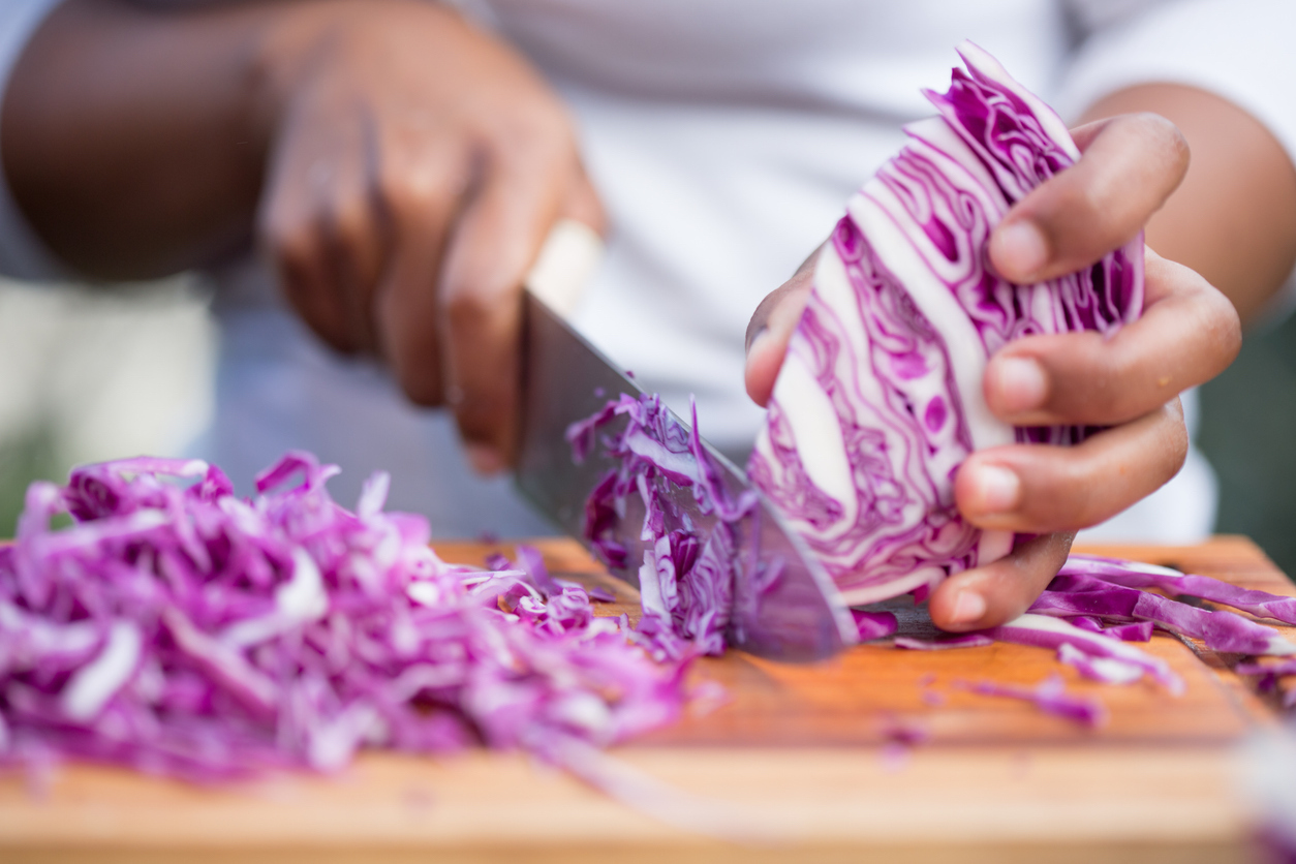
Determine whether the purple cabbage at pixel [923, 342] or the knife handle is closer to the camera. The purple cabbage.
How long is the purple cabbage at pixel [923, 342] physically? Roughly 11.8 cm.
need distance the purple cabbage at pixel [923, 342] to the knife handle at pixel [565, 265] Roughly 19.0 cm.
